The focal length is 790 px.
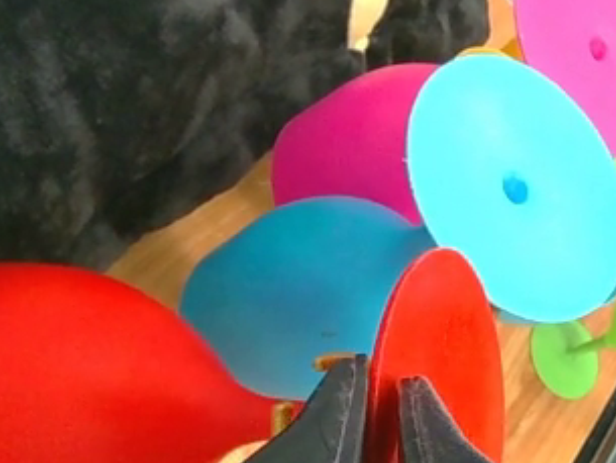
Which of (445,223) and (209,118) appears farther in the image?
(209,118)

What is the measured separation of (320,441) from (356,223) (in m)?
0.175

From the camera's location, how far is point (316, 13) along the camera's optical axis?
1.415 feet

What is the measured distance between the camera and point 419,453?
0.315 feet

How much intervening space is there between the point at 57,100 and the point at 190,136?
8.8cm

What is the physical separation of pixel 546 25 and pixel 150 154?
0.197 meters

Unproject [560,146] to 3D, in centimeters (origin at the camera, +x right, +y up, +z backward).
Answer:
(7.1, 2.4, -21.7)

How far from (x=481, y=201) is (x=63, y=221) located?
0.667 feet

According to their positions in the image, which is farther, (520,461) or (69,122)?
(520,461)

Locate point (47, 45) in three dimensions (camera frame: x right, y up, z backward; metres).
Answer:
(-0.095, 0.068, -0.303)

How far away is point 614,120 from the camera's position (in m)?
0.241

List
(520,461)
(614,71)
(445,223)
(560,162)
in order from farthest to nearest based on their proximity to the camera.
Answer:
(520,461) → (614,71) → (560,162) → (445,223)

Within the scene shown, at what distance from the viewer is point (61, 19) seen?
0.305m

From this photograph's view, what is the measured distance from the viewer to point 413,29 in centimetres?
51.7

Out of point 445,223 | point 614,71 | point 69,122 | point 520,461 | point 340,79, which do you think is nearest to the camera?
point 445,223

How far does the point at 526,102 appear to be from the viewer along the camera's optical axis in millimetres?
216

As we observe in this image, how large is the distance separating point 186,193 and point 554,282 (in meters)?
0.241

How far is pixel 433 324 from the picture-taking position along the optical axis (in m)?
0.161

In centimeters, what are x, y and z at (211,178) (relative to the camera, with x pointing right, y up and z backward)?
(-4.9, 2.6, -41.3)

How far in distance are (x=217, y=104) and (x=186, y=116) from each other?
0.082ft

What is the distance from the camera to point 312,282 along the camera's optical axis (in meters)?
0.264

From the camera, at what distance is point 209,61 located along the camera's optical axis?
377 mm

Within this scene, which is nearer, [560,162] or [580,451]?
[560,162]
